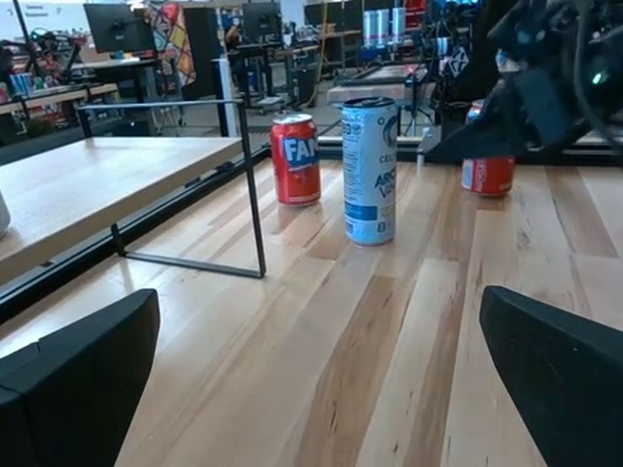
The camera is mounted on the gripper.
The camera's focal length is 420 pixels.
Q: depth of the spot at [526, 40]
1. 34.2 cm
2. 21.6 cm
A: 1. 34.2 cm
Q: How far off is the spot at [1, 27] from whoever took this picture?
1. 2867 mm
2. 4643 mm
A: 1. 2867 mm
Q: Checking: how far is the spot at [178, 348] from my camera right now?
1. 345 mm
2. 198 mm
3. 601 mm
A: 1. 345 mm
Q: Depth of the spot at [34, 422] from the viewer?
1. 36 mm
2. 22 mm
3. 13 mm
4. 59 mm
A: 4. 59 mm
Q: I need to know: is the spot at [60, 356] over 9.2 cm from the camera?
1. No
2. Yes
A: 1. No
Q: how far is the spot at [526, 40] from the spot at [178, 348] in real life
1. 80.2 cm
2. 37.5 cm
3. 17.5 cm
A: 2. 37.5 cm
